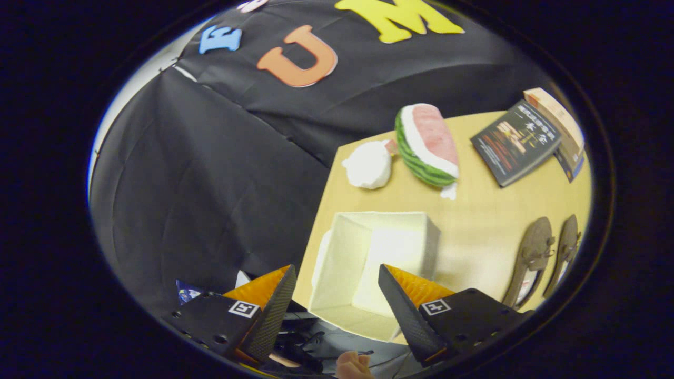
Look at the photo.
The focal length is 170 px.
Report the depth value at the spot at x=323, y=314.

As far as I can tell, the spot at x=323, y=314 is 10.7 in from the camera.

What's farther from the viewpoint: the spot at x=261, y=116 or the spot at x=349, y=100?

In this photo, of the spot at x=261, y=116 and the spot at x=349, y=100, the more distant one is the spot at x=261, y=116.

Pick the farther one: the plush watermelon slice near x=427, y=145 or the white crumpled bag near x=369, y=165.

In terms of distance to the camera, between the plush watermelon slice near x=427, y=145 and the white crumpled bag near x=369, y=165 the larger belongs to the white crumpled bag.

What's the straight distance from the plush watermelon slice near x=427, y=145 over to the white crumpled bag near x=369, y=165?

Taking depth into account, the plush watermelon slice near x=427, y=145 and the white crumpled bag near x=369, y=165 are 7.0 in apart.

